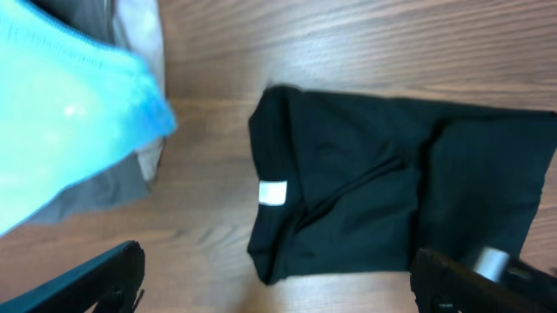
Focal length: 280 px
Determine whether the dark fabric near 412,173 is positioned to the right of the gripper in the frame. Format: JSON
Answer: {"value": true}
Say how far the tool tip is from the white care tag near 271,188. Give it in cm. Format: JSON
Answer: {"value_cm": 24.2}
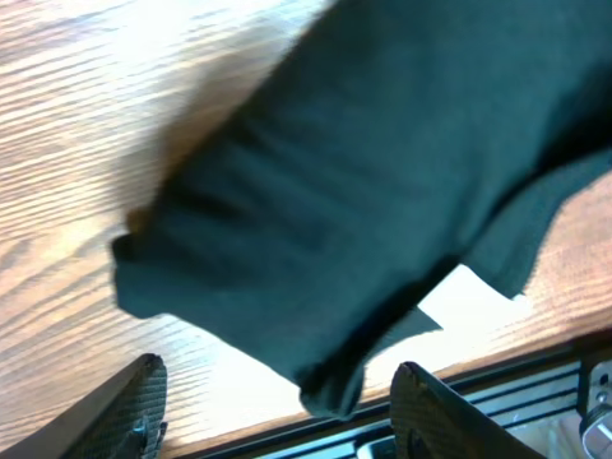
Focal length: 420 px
Determine whether the white care tag near 466,306 is positioned to the right of the gripper in the frame. Format: JSON
Answer: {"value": true}
Say how far the tool tip is from the dark fabric near 446,110. Give it in cm. Format: JSON
Answer: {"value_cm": 15.1}
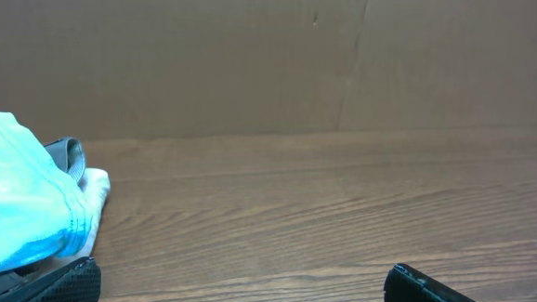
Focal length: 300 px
Determine whether the fabric near 19,213 is positioned to the right of the gripper in the frame. Format: JSON
Answer: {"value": false}
